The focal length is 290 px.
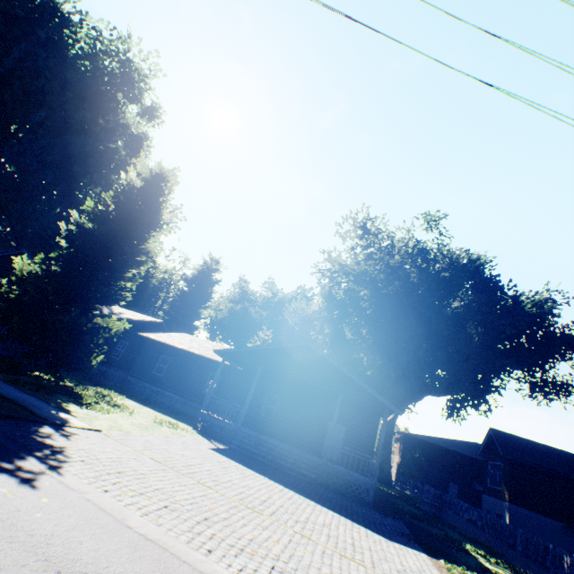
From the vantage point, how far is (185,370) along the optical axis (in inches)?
933

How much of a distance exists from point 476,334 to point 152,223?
34632 millimetres

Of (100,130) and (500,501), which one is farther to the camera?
(100,130)

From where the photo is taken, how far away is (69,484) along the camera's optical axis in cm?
471

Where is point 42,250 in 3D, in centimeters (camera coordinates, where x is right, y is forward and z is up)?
(-3318, 3897, 493)

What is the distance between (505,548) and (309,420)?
13.9 meters

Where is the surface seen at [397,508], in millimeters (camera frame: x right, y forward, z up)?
(6217, 16109, -12460)

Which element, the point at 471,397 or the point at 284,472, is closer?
the point at 284,472

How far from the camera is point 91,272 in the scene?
47.2ft

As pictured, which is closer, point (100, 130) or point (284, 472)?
point (284, 472)

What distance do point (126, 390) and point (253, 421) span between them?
36.9 ft

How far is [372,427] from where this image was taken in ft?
63.3

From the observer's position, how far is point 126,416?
12.7 metres

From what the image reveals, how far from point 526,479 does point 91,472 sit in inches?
1261

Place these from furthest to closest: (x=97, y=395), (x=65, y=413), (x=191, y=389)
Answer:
1. (x=191, y=389)
2. (x=97, y=395)
3. (x=65, y=413)

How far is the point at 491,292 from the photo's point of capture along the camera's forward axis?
30.3m

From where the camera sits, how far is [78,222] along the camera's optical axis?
15.0 m

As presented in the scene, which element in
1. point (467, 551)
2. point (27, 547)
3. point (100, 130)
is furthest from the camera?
point (100, 130)

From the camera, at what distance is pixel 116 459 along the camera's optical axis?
656 centimetres

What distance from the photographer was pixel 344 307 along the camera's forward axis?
100 ft

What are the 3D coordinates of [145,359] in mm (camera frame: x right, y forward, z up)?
(-12243, 24875, -6258)

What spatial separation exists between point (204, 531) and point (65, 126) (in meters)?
34.5

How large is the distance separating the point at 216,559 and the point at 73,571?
196cm
